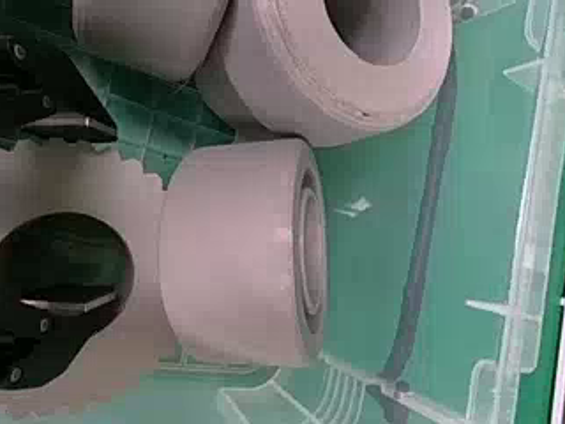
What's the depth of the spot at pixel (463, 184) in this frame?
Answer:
Roughly 15.9 cm from the viewpoint.
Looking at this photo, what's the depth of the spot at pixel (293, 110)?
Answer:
About 15.3 cm from the camera.
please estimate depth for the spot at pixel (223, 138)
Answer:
Looks like 22.7 cm.
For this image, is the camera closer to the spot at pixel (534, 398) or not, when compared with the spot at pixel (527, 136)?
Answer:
Nope
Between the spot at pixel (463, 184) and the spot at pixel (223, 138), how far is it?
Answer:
It's about 13.3 cm.
